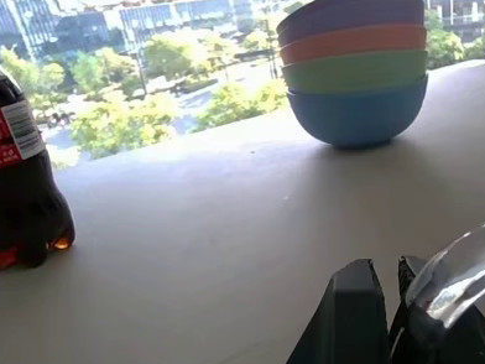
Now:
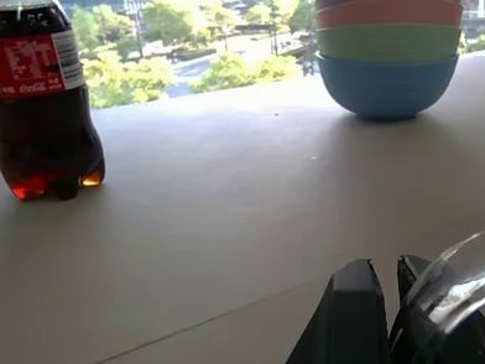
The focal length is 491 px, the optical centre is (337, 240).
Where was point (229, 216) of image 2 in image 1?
[189, 273]
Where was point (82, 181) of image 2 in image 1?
[51, 246]
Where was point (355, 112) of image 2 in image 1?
[330, 142]
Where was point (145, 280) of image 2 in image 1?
[92, 355]
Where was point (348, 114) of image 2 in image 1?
[323, 145]
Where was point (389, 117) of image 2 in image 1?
[365, 145]
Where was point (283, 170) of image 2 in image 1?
[252, 215]
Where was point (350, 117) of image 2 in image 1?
[326, 147]
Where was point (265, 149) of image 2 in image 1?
[238, 192]
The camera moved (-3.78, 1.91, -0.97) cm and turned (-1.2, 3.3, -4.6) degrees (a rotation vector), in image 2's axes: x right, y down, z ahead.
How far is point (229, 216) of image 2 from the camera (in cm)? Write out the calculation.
Same point in image 1: (189, 273)
Lens distortion: small
Without the rotation = (189, 273) rotated by (1.2, -3.3, 4.6) degrees = (156, 250)
Shift in x = 156 - 229 = -73 px
Pixels from centre = 156 - 337 = -181 px
Depth = (focal length × move right - pixels from centre × move ahead) / shift = (491 × (-3.78) - (-181) × (-0.97)) / (-73) = (-1855.98 - 175.57) / (-73) = -2031.55 / (-73) = 27.8 cm
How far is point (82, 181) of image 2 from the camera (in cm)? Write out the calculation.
Same point in image 1: (51, 246)
Lens distortion: too large to triangulate
Depth by eye ≈ 31.0 cm
